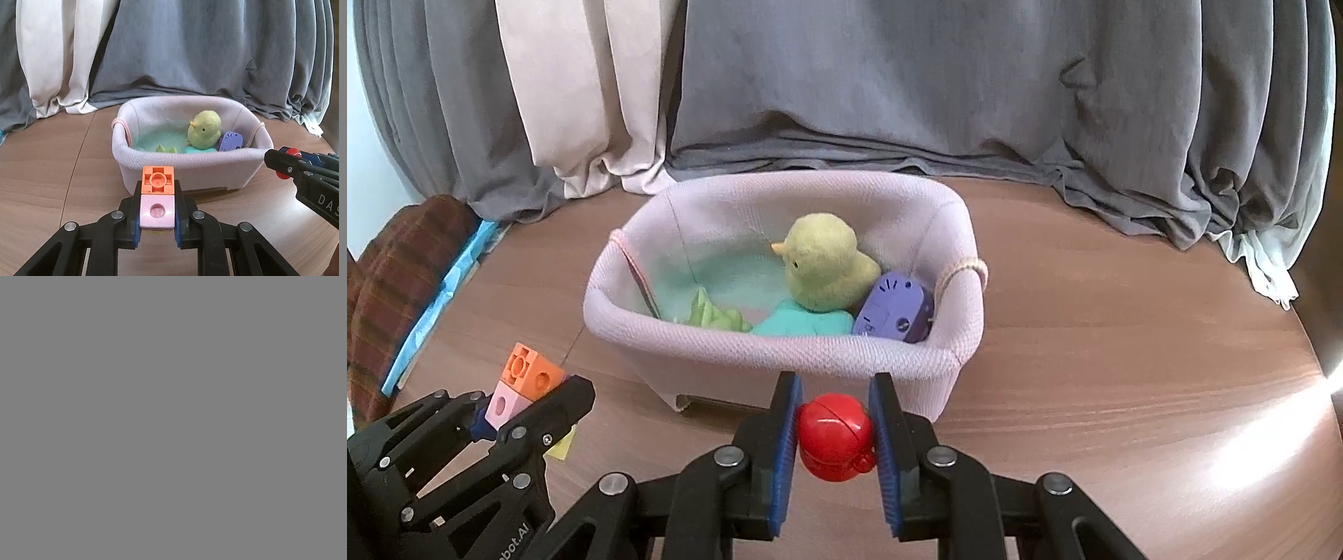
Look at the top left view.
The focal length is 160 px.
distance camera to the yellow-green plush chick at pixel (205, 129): 24 cm
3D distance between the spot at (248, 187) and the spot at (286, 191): 11 cm
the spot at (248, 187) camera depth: 27 cm
